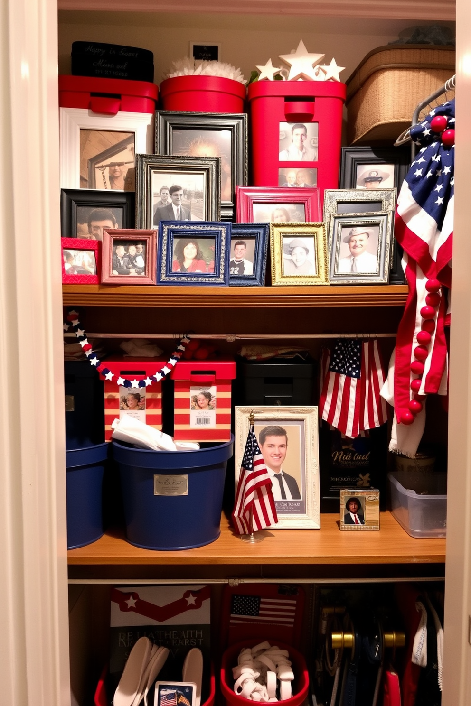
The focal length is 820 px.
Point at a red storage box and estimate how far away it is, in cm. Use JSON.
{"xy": [284, 132], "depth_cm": 200.8}
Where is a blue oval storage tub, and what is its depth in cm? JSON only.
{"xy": [172, 509], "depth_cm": 187.6}
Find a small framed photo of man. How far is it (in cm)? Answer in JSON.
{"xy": [286, 459], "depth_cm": 202.3}
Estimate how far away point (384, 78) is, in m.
1.950
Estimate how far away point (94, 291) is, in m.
1.879
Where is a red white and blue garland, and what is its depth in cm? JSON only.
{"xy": [103, 367], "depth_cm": 195.7}
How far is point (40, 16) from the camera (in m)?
1.345
